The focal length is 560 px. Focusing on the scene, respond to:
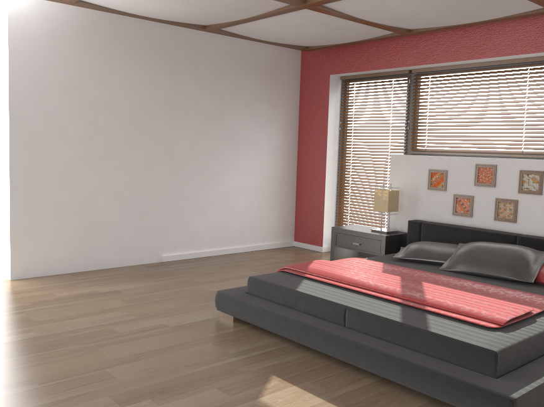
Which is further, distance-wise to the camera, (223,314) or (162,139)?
(162,139)

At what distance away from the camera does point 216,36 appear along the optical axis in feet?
19.7

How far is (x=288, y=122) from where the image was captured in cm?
683

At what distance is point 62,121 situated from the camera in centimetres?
502

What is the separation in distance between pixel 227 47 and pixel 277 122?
3.61 feet

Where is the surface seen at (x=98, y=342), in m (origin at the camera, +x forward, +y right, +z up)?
(3.40, -1.06, -0.85)

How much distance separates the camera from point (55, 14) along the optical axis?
4.88 m

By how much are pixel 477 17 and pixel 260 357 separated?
3.29 meters

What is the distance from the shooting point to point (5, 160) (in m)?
4.82

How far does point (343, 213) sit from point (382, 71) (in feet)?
5.65

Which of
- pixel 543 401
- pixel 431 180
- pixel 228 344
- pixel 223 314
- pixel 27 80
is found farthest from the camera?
pixel 431 180

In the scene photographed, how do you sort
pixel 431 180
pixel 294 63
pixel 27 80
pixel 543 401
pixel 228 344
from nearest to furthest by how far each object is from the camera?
pixel 543 401, pixel 228 344, pixel 27 80, pixel 431 180, pixel 294 63

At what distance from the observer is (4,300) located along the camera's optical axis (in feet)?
13.9

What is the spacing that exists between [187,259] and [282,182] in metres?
1.60

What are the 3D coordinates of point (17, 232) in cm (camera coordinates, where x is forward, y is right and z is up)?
(485, -221, -25)

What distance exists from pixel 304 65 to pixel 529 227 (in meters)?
3.34

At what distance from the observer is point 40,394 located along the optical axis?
2683 millimetres

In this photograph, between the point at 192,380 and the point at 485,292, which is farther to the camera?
the point at 485,292

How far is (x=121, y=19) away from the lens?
5287 mm

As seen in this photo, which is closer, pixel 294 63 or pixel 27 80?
pixel 27 80

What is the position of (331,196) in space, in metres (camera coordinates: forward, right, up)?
(6.72, 0.71, 0.08)

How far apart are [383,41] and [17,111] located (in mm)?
3681

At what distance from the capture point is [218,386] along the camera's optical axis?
9.31 feet
